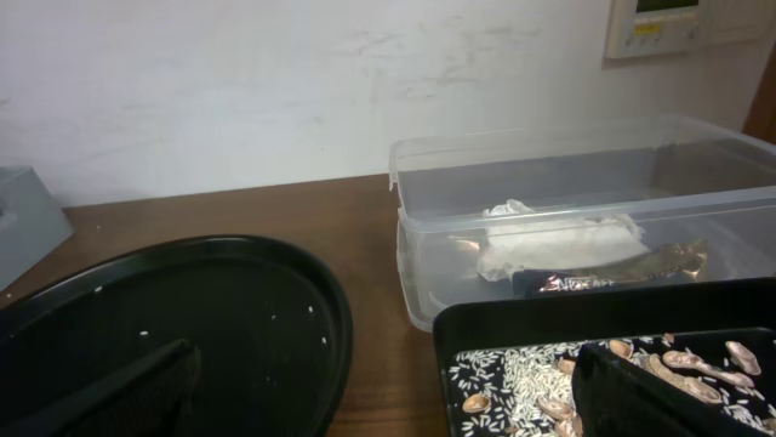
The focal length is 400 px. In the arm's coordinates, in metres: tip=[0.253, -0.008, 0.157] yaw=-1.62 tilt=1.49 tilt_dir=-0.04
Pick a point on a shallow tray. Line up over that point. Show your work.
Shallow tray: at (521, 322)
Spot straight below the gripper: below the picture
Gap right in the picture ≈ 0.087 m
Gap up in the picture ≈ 0.152 m
Picture right, in the arm's axes = (cos(yaw), sin(yaw)) = (cos(-1.62), sin(-1.62)) = (-0.049, -0.999)
Picture up, in the arm's axes = (-sin(yaw), cos(yaw)) = (0.999, -0.049)
Move = gap right · picture right + gap up · picture up = 0.087 · (-0.049, -0.999) + 0.152 · (0.999, -0.049) = (0.148, -0.094) m
Goal = tip + move = (0.253, -0.008) + (0.148, -0.094) = (0.401, -0.102) m
Distance to move = √(0.148² + (-0.094)²) = 0.175 m
Lined up before moving (within 0.02 m)? 0.175 ≥ 0.02, so no
